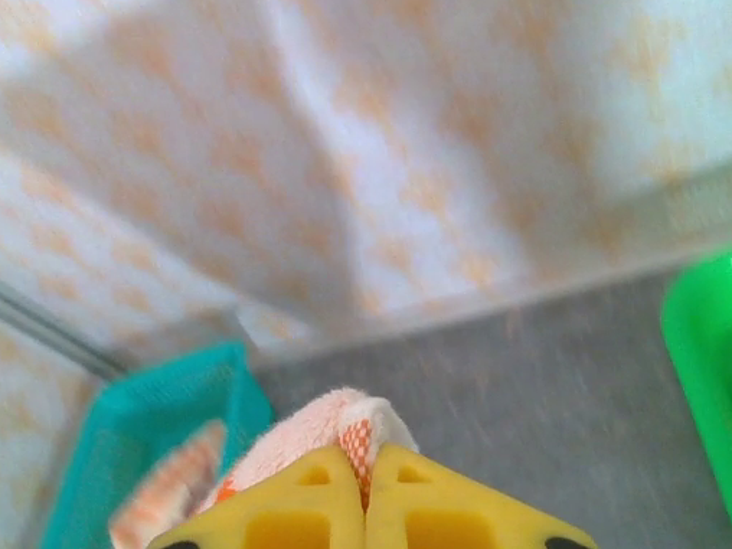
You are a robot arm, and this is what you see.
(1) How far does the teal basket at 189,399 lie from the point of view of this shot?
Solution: 73.6 centimeters
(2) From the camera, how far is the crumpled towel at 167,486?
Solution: 60.4 centimeters
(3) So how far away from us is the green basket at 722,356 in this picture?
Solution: 45.5 centimeters
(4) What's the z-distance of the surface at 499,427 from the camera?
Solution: 54.7 centimeters
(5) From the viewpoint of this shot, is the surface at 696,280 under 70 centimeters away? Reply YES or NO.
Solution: YES
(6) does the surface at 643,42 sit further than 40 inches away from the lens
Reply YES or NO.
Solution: NO
